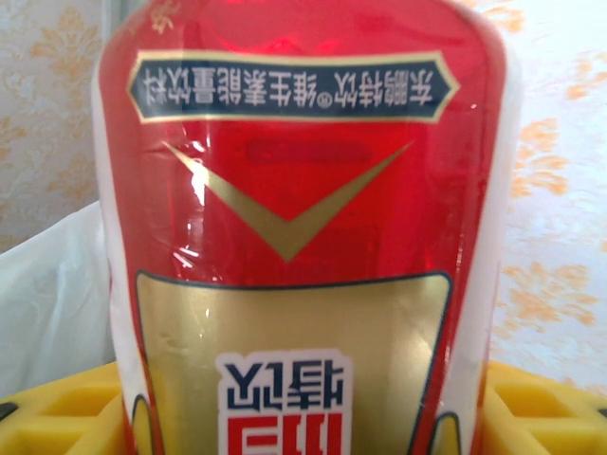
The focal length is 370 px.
### Need depth of pixel (186, 200) from the camera. Round it. Reply in plain English.
In camera coordinates, pixel (186, 200) has a depth of 6 centimeters.

### whether pixel (583, 394) is farther from the viewer than pixel (40, 366)
no

### Compute the norm of the vector from pixel (597, 163) to pixel (40, 366). Round it. Reply in plain English.
Pixel (597, 163) and pixel (40, 366) sit about 34 centimeters from each other.

### Pick the nearer of pixel (590, 402) and pixel (597, 163). Reply in plain English.
Of pixel (590, 402) and pixel (597, 163), the lower depth value goes to pixel (590, 402).

